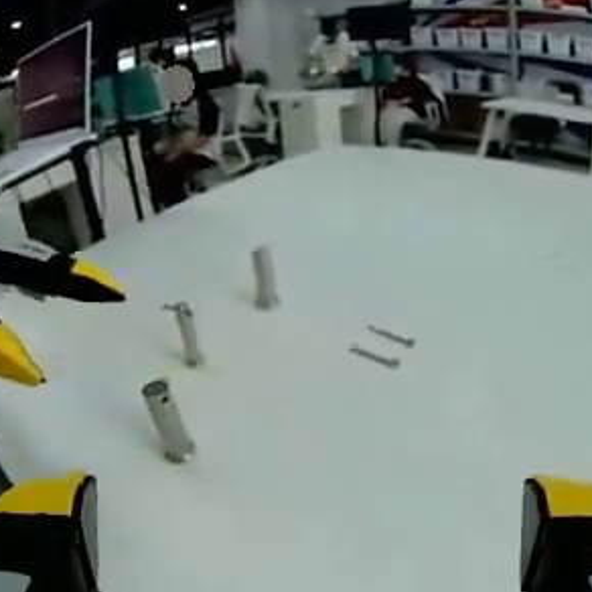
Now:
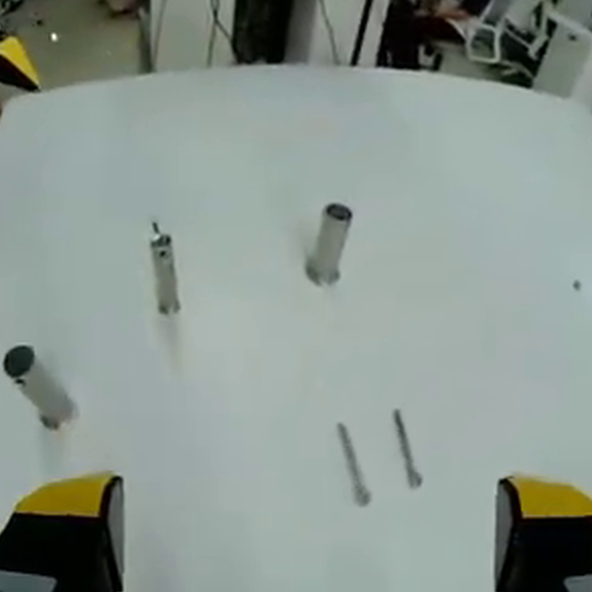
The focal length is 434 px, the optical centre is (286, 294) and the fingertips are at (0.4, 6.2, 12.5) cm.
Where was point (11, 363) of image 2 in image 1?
[151, 389]
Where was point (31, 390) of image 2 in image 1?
[161, 419]
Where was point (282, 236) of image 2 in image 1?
[227, 301]
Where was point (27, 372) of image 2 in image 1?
[165, 394]
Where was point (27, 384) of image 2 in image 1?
[165, 407]
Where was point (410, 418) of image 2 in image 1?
[381, 324]
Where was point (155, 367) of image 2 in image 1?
[214, 393]
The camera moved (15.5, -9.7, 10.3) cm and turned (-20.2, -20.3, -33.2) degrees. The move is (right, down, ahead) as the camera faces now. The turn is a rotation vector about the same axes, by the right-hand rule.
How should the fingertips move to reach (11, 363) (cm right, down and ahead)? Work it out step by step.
Match in image 1: (151, 389)
Lens distortion: too large to triangulate
Depth ≈ 18.7 cm
Right of the camera ≈ -14.1 cm
Down from the camera ≈ 3.5 cm
From the fingertips = (right, down, depth) - fingertips = (-14.1, 3.5, 18.7) - (0.4, 6.2, 12.5) = (-14.5, -2.7, 6.2) cm
If I closed now, would that point be between the fingertips? no
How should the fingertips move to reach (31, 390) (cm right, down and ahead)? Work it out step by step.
Match in image 1: (161, 419)
Lens distortion: too large to triangulate
Depth ≈ 19.5 cm
Right of the camera ≈ -13.4 cm
Down from the camera ≈ 5.0 cm
From the fingertips = (right, down, depth) - fingertips = (-13.4, 5.0, 19.5) - (0.4, 6.2, 12.5) = (-13.8, -1.2, 7.0) cm
If I closed now, would that point be between the fingertips? no
